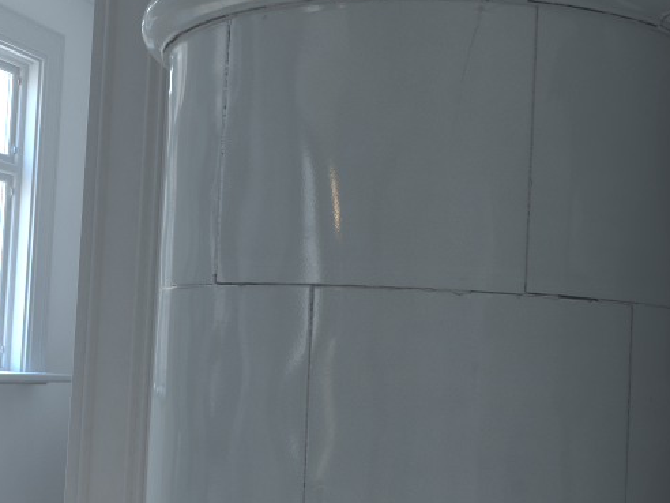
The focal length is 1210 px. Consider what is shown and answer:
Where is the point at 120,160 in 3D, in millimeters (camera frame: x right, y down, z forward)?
(-369, -157, 2071)

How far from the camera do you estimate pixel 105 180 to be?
2076mm

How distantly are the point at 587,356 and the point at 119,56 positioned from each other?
111 centimetres

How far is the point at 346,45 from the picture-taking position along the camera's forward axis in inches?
52.1

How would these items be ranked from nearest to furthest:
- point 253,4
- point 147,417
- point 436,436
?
1. point 436,436
2. point 253,4
3. point 147,417

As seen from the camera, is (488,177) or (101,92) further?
(101,92)

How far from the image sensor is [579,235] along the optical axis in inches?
51.8

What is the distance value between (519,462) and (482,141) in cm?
34

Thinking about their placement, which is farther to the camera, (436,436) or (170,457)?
(170,457)

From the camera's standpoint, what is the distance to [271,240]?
1.34 meters

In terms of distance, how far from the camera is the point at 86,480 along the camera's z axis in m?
2.03

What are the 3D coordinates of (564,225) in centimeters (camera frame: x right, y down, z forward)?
(25, -3, 131)

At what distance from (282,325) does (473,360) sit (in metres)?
0.21

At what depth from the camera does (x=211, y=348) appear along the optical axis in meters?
1.38

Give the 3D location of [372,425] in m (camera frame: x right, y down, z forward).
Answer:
(0.04, 0.18, 1.27)

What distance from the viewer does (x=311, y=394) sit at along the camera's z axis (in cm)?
130

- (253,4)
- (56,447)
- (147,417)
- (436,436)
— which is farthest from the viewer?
(56,447)

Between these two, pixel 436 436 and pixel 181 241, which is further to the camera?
pixel 181 241

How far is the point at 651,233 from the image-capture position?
1.38m

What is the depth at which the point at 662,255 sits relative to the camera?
139 cm

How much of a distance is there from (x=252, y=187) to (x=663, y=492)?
58 centimetres

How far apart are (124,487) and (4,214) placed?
434 cm

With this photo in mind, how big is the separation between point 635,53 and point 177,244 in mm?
575
